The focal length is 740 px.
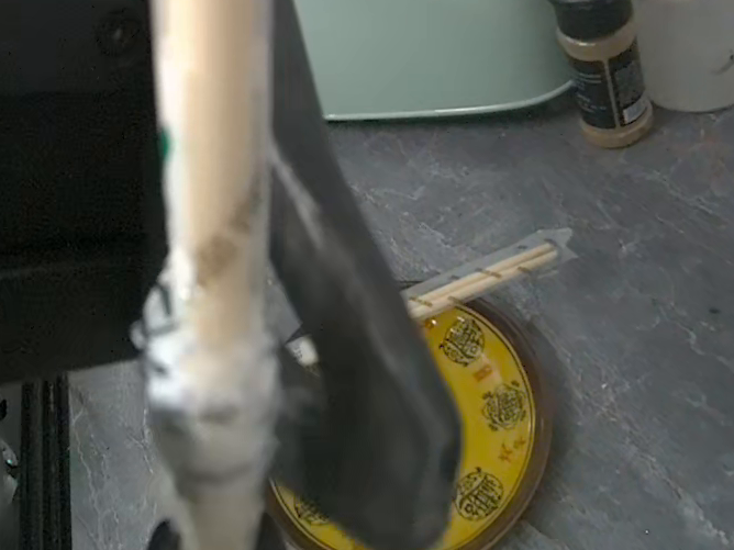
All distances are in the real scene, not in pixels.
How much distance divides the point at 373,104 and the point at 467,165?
77 mm

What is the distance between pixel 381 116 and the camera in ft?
1.742

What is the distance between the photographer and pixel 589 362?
1.313 feet

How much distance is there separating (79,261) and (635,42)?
0.385m

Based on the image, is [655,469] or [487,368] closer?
[655,469]

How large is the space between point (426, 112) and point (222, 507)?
0.471 m

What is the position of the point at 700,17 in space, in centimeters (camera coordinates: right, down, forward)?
(17.6, -13.4, 42.9)

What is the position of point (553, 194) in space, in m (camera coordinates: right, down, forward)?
(0.105, -0.049, 0.470)

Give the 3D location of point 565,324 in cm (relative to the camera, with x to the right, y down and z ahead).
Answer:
(9.5, 1.9, 41.5)

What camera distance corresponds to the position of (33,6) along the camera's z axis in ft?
0.318

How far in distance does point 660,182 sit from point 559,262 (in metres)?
0.073

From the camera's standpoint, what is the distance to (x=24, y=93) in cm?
10.2

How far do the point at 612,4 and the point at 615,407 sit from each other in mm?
188

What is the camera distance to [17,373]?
12.0cm

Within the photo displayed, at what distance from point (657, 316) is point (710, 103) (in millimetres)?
138

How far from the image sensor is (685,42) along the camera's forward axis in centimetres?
44.1

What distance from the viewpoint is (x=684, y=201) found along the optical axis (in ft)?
1.442

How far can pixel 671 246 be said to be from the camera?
0.424 m

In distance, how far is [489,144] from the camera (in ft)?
1.683
